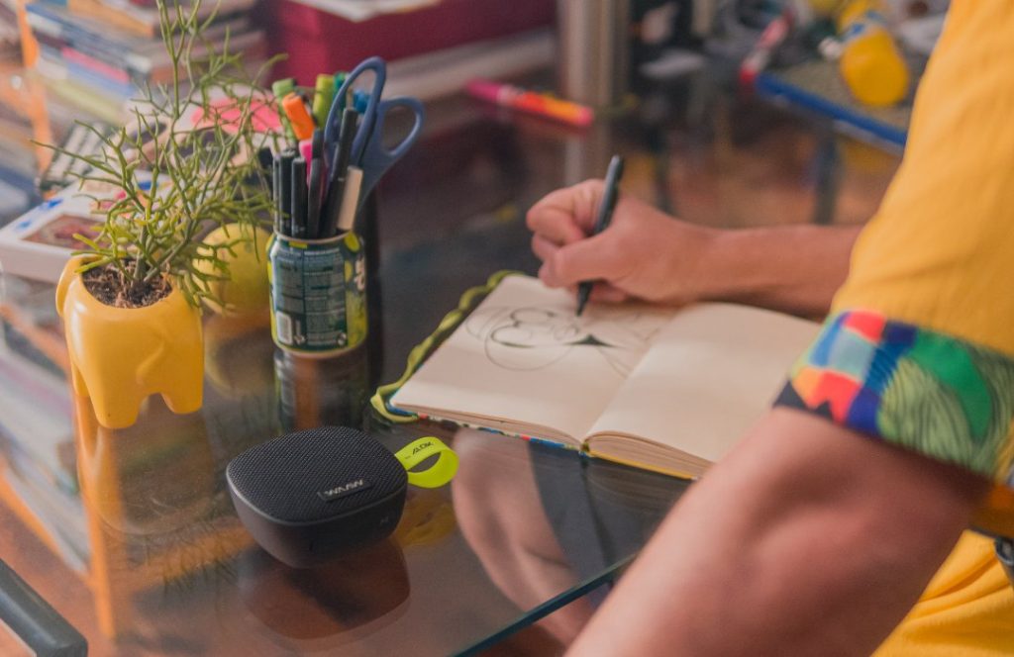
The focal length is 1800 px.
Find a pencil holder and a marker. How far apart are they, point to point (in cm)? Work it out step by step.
Pencil holder: pixel (318, 294), depth ≈ 132.4 cm
Marker: pixel (601, 220), depth ≈ 145.6 cm
Offset in the image plane ≈ 22.5 cm
Depth offset = 145.6 − 132.4 = 13.2 cm
Distance = √(offset in the image plane² + depth offset²) = √(22.5² + 13.2²) = 26.1 cm
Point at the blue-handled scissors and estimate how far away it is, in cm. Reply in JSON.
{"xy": [376, 145], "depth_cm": 136.7}
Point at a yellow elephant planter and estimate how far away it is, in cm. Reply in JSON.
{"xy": [130, 352], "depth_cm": 125.2}
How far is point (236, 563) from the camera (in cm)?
117.4
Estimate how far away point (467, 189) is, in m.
1.685
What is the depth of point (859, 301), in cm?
94.8
